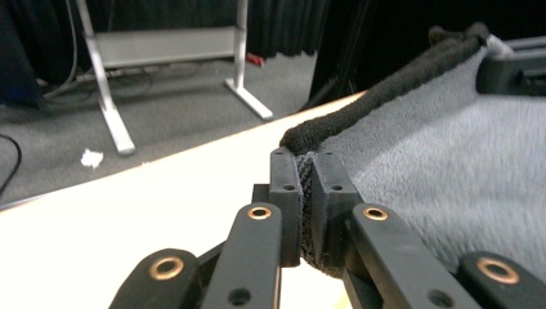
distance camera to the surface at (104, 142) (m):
1.3
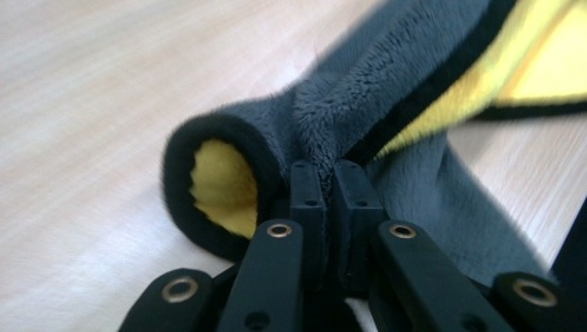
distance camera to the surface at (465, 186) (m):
0.1
